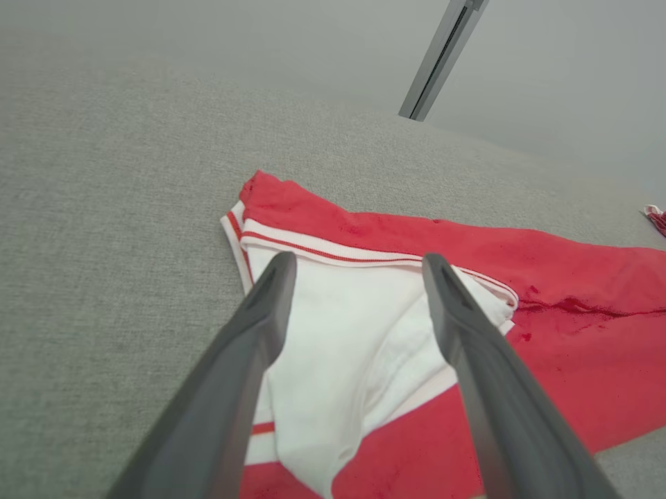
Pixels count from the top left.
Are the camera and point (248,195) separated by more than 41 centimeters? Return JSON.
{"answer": false}
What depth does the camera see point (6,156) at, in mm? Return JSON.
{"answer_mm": 204}
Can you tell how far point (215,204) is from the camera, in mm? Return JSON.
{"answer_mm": 217}
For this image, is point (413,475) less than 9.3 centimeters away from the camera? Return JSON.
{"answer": false}
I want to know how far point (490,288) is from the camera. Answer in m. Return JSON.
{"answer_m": 0.20}
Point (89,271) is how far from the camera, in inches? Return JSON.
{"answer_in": 7}
